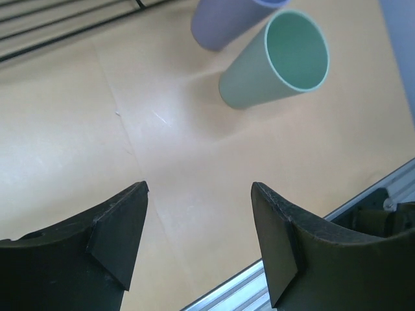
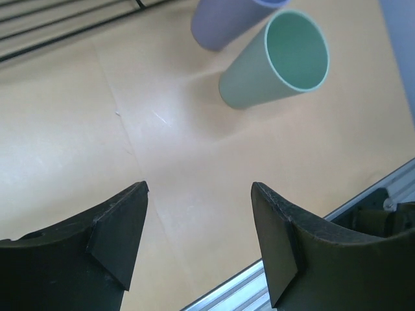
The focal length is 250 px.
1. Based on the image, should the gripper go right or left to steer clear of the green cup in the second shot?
left
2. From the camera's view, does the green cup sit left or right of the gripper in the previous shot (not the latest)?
right
